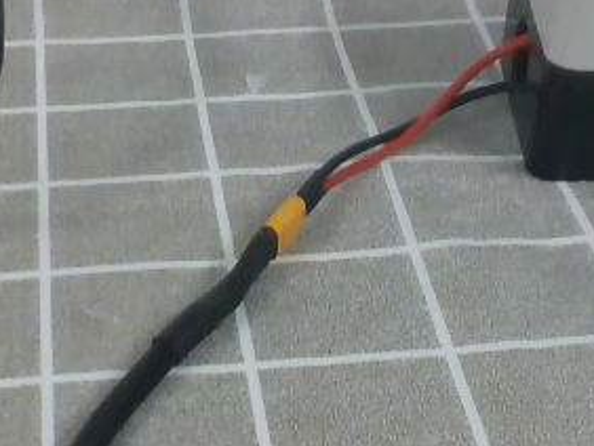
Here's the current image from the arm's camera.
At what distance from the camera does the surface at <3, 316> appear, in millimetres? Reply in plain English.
It's roughly 316 mm from the lens.

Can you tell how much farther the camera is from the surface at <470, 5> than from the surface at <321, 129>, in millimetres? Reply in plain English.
Something like 61 mm.

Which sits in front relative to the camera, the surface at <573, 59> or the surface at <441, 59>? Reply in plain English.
The surface at <573, 59> is nearer the lens.

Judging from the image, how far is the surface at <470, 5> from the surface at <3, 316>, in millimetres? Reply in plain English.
approx 210 mm

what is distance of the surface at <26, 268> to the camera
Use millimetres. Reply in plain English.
The camera is 331 mm from the surface at <26, 268>.

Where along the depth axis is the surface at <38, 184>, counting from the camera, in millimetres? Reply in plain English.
The camera is 360 mm from the surface at <38, 184>.

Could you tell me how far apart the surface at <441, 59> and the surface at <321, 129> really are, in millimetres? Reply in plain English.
56 mm or so.

